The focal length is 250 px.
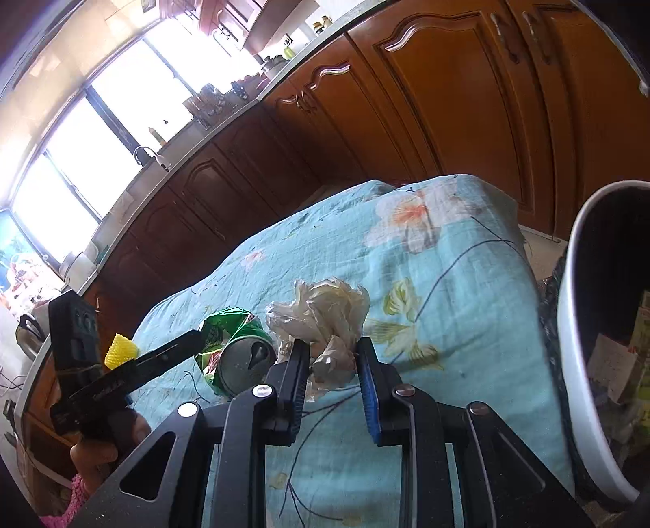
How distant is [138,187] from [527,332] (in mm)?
1936

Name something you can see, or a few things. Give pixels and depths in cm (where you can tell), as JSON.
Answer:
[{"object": "crumpled white paper wad", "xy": [325, 320], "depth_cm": 11.3}, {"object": "white-rimmed bin", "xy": [576, 325]}]

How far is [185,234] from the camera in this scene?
3.842ft

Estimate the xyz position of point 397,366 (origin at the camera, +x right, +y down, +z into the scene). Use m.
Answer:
(0.037, 0.048, 0.129)

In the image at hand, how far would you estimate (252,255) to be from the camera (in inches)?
12.65

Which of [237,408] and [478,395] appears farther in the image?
[478,395]

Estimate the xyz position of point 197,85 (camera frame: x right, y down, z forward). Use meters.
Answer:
(-0.977, -1.421, 1.234)

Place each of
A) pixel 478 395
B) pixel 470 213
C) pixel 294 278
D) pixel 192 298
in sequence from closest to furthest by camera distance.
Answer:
pixel 478 395
pixel 470 213
pixel 294 278
pixel 192 298

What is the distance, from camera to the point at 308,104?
2.707 feet

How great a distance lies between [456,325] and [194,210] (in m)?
1.348

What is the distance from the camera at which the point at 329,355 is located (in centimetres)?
10.3

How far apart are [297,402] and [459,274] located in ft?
0.386

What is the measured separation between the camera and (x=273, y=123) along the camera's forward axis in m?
1.142

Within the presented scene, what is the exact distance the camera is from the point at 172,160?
1.289m

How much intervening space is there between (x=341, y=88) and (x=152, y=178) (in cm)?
139.2

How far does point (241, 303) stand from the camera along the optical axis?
0.886ft

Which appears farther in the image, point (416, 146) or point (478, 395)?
point (416, 146)

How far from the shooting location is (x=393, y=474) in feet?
0.291
